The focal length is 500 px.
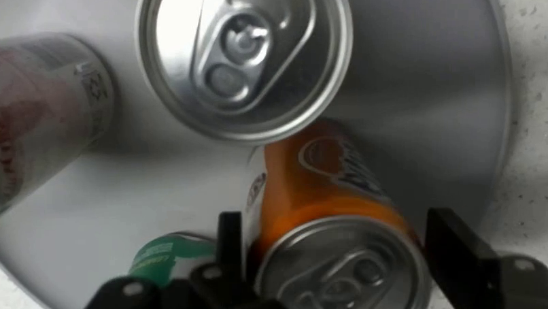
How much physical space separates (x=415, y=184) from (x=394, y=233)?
0.112 meters

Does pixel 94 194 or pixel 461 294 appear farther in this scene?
pixel 94 194

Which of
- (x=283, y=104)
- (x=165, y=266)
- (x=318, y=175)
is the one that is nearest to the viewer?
(x=283, y=104)

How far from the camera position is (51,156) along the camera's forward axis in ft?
0.553

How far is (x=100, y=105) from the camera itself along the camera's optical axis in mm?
210

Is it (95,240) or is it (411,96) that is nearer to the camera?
(411,96)

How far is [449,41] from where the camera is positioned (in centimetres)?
22.6

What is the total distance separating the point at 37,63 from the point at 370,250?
0.132 m

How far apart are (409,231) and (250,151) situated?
110 millimetres

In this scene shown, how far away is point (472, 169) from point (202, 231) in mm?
136

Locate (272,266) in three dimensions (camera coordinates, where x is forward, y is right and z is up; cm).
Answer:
(14.3, 0.0, -3.3)

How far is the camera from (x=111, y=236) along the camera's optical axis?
0.847 feet

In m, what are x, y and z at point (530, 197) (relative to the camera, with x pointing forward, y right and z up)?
(0.258, 0.129, -0.022)

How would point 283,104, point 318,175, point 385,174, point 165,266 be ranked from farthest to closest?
point 385,174
point 165,266
point 318,175
point 283,104

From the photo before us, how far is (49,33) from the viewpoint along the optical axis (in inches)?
8.53

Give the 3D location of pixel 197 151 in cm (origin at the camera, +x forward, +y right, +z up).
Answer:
(24.4, -3.8, 0.1)

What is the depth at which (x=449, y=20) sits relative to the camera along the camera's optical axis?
0.729ft

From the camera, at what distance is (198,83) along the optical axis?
0.418 feet

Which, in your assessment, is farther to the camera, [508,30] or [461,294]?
[508,30]

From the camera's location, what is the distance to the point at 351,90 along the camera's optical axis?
0.773ft

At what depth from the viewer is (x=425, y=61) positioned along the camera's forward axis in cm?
23.0

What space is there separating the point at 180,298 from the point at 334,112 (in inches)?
5.64

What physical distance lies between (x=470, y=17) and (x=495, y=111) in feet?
0.143
